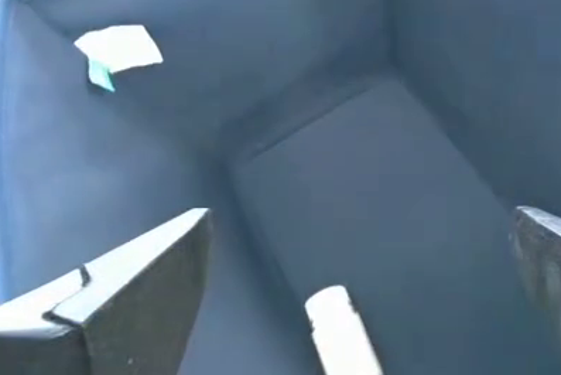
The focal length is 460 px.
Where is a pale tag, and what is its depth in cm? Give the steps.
Position in the image: (117, 50)
Endpoints: (87, 55), (152, 41)
Apparent size = sqrt((152 - 87)^2 + (55 - 41)^2) = 66 px
True size ≈ 4.1 cm
Distance = focal length * true size / apparent size = 460 * 4.1 / 66 = 28.6 cm
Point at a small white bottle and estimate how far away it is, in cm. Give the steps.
Position in the image: (344, 340)
Endpoints: (317, 349), (365, 330)
Apparent size = sqrt((365 - 317)^2 + (349 - 330)^2) = 52 px
True size ≈ 4.0 cm
Distance = focal length * true size / apparent size = 460 * 4.0 / 52 = 35.4 cm
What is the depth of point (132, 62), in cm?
29.9
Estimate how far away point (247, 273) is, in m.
0.348
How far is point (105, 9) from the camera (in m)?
0.285
